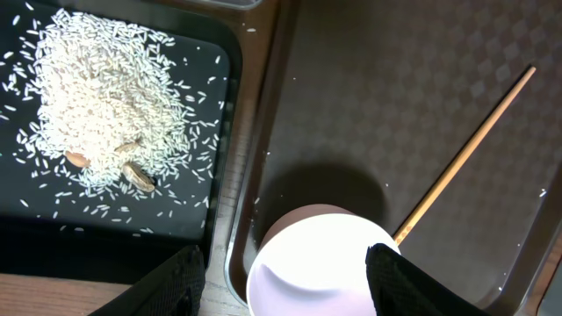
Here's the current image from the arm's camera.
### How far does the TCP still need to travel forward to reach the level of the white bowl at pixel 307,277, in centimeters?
11.3 centimeters.

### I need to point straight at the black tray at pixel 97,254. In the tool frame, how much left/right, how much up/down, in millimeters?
142 millimeters left, then 89 millimeters down.

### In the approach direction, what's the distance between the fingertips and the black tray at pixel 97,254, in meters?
0.091 meters.

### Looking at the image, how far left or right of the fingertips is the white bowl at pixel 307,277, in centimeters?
2.3 centimeters right.

